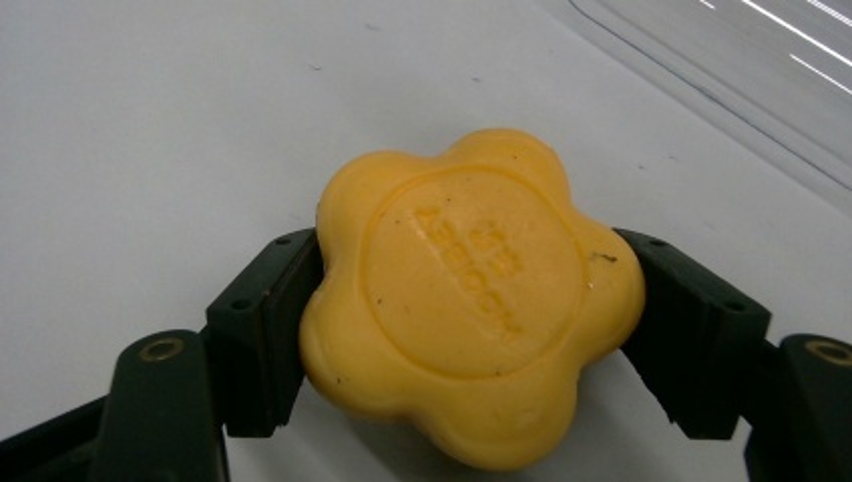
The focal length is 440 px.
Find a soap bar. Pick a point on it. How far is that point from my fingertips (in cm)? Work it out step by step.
Where the fingertips would meet: pixel (459, 266), depth ~ 11.2 cm
Soap bar: pixel (481, 294), depth ~ 7.2 cm
Ahead = object depth - fingertip depth = 7.2 - 11.2 = -4.0 cm
Right of the fingertips ~ 0.0 cm
Down from the fingertips ~ 0.2 cm
Straight-line distance = sqrt(ahead**2 + right**2 + down**2) = sqrt((-4.0)**2 + 0.0**2 + 0.2**2) = 4.0 cm
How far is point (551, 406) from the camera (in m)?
0.06
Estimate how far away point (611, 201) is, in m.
0.12
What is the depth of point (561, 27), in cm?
13.6
